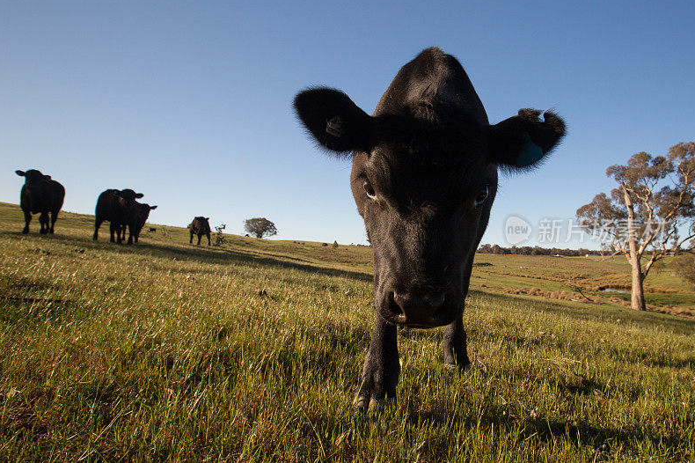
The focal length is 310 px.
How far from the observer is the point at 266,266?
1478 centimetres

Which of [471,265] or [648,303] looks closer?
[471,265]

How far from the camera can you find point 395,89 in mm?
3763

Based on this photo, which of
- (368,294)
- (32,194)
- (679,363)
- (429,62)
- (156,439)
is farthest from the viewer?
(32,194)

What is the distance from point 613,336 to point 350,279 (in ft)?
30.3

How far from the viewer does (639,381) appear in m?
3.74

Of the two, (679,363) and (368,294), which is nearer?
(679,363)

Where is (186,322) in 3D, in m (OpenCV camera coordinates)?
(-1.72, 0.97, 3.33)

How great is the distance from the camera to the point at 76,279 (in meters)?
5.00

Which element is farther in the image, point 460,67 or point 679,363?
point 679,363

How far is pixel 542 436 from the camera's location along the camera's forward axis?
2216mm

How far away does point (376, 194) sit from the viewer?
283cm

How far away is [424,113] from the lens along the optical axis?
2.62m

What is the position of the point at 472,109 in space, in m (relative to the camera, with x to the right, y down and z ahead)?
(1.39, -1.35, 3.43)

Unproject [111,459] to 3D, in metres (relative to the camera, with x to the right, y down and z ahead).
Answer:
(-1.08, 1.05, 1.44)

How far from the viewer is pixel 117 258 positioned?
9.32 metres

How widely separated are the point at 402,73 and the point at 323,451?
13.4 feet

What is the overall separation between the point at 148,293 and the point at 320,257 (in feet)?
139

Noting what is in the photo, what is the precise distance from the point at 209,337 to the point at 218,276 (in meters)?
5.26

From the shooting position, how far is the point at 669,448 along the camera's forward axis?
2.14 metres

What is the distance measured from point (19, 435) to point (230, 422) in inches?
37.7

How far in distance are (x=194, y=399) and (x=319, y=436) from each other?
83 cm

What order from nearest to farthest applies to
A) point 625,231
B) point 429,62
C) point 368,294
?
point 429,62
point 368,294
point 625,231
